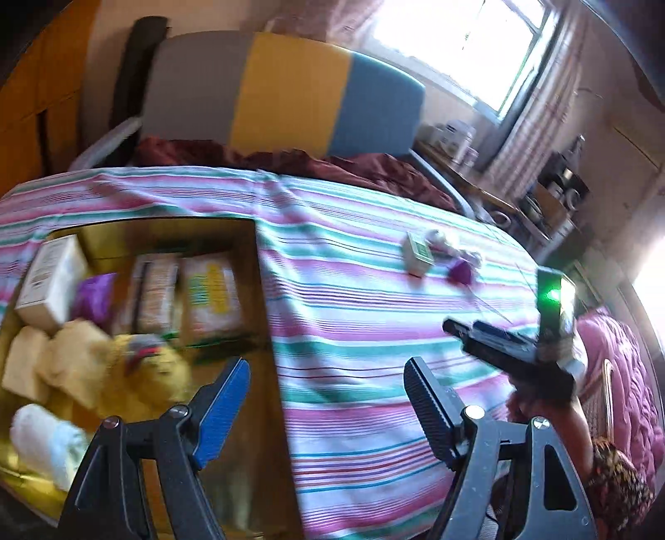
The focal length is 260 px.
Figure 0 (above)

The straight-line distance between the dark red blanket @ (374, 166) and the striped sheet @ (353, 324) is 52.8 cm.
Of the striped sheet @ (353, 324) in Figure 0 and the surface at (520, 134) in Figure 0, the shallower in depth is the striped sheet @ (353, 324) in Figure 0.
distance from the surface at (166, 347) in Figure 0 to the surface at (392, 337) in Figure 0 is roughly 21.8 cm
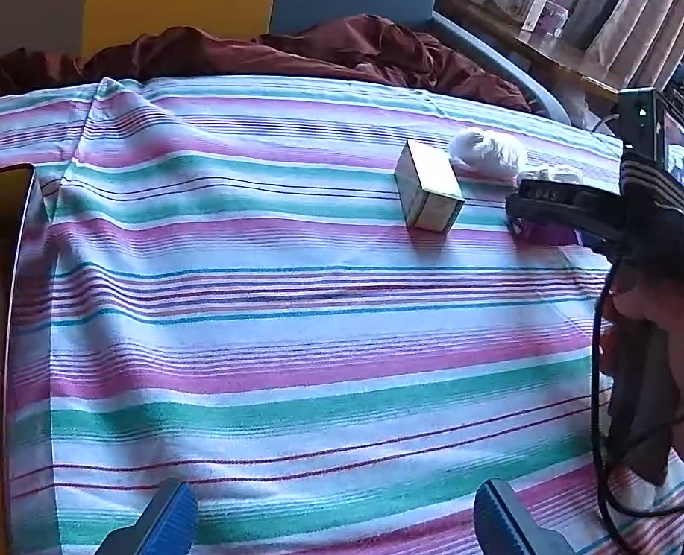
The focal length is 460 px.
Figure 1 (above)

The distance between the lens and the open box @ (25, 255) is 15.1 cm.
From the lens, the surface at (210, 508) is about 14.4 cm away.
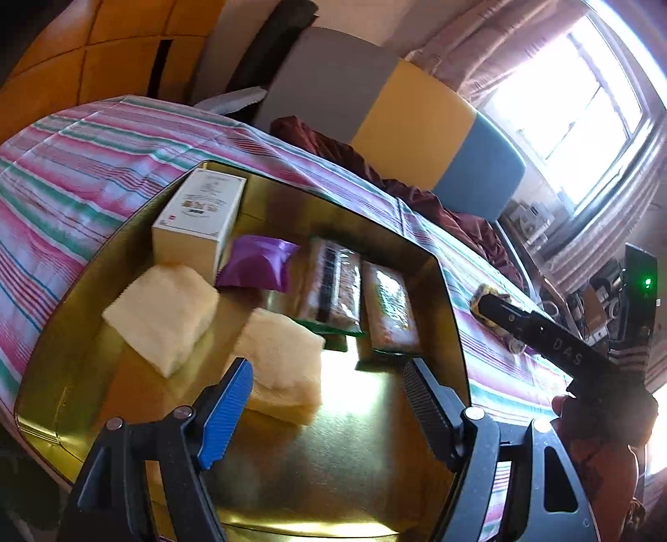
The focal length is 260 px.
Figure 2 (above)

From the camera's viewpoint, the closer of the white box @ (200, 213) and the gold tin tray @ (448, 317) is the white box.
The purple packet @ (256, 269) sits 19.0 cm from the camera.
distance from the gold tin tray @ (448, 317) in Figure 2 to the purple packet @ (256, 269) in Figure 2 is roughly 17.3 cm
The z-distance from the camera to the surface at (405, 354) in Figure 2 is 21.6 cm.
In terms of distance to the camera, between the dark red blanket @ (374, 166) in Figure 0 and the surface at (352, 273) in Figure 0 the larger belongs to the dark red blanket @ (374, 166) in Figure 0.
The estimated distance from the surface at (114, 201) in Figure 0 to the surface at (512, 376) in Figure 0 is 53.1 cm.
